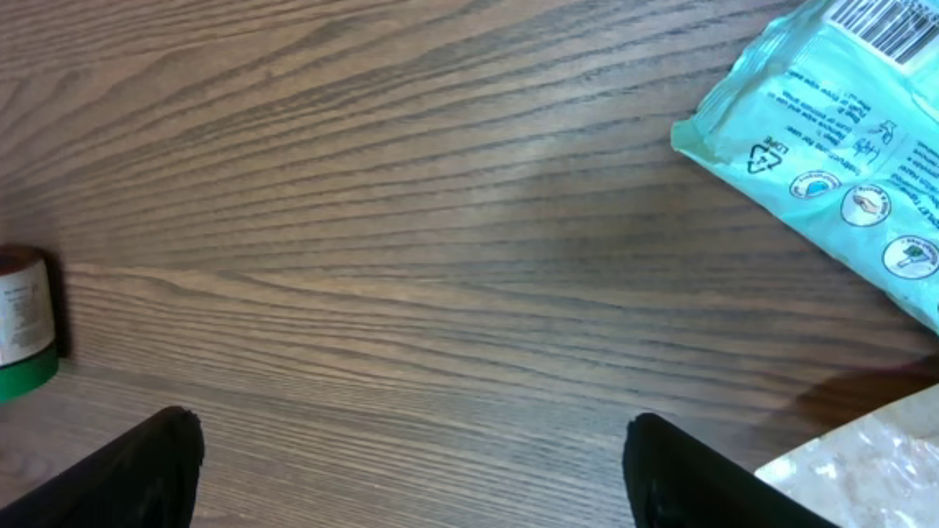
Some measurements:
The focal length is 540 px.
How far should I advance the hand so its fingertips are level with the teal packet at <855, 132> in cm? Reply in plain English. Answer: 8.2 cm or so.
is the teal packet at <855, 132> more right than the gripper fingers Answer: yes
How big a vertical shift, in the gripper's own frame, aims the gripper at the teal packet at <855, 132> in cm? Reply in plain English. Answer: 3.7 cm up in the wrist view.
